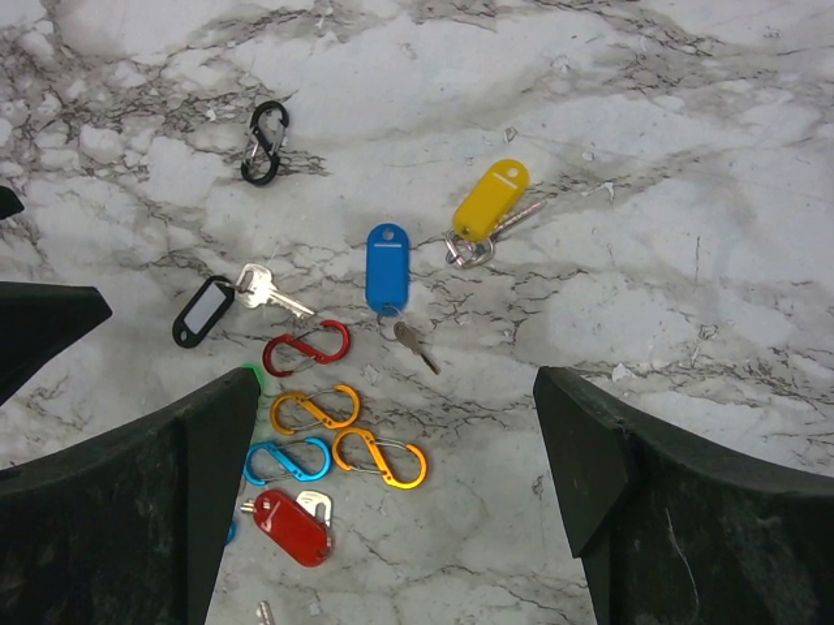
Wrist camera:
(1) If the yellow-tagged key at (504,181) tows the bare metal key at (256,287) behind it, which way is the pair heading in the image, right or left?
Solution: Right
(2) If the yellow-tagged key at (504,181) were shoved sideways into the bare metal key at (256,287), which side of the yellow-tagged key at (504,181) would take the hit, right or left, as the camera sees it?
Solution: Left
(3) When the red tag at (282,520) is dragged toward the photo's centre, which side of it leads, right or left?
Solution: Right
